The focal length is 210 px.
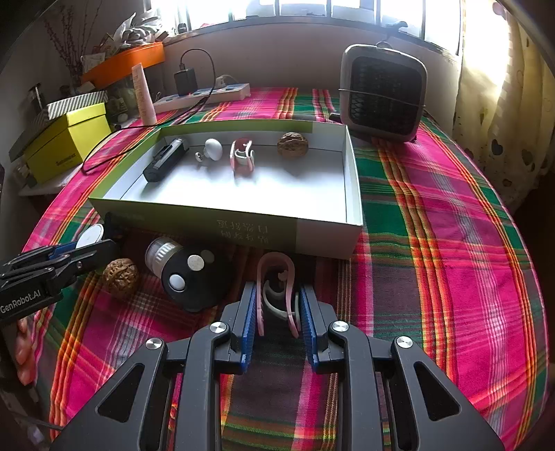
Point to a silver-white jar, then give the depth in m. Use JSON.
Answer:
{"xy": [161, 252], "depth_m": 0.120}

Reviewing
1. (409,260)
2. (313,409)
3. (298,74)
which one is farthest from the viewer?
(298,74)

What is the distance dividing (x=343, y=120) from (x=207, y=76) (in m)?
0.505

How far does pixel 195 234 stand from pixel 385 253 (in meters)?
0.141

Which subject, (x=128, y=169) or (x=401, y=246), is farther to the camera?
(x=128, y=169)

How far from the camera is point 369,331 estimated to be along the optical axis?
0.358 ft

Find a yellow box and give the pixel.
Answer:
(66,146)

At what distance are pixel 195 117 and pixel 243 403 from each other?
1.373 ft

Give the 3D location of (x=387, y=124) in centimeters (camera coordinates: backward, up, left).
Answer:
(-22.9, 14.5, -14.9)

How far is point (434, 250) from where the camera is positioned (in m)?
0.139

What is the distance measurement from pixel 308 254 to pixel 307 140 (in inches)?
4.94

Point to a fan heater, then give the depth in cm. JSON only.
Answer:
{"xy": [382, 97], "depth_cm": 20.7}

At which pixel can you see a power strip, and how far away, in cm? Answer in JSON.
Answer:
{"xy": [231, 92], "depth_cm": 37.9}

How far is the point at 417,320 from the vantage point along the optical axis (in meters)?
0.108

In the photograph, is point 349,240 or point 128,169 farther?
point 128,169

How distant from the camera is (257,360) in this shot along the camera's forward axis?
103 mm

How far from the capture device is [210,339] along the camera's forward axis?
2.80 inches

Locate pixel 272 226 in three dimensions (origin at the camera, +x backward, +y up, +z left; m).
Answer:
(-0.125, 0.004, 0.002)

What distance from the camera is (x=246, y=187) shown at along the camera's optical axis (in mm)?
191

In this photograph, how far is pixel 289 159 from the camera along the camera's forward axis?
21.7 cm

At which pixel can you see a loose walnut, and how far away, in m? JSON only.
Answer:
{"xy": [121, 274], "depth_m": 0.117}

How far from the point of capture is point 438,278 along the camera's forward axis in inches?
4.87
